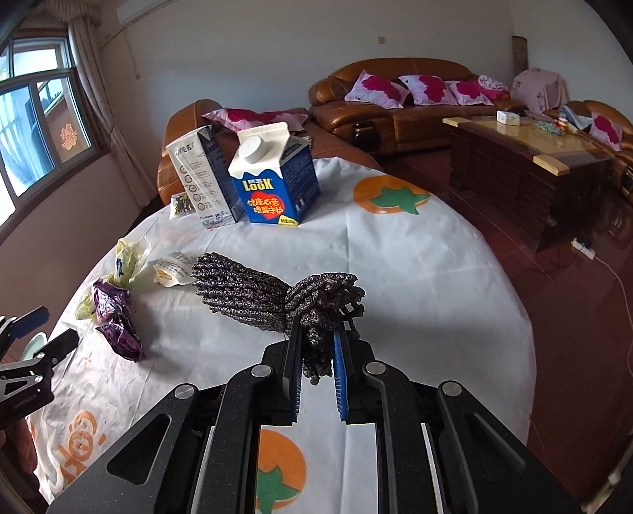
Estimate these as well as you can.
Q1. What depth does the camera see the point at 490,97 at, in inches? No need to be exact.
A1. 68

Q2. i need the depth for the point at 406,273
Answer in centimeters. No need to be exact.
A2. 18

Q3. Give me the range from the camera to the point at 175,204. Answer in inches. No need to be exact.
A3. 15

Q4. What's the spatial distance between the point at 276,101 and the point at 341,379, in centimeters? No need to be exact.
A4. 269

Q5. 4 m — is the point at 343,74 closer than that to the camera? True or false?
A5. true

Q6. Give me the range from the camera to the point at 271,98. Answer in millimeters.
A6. 2145

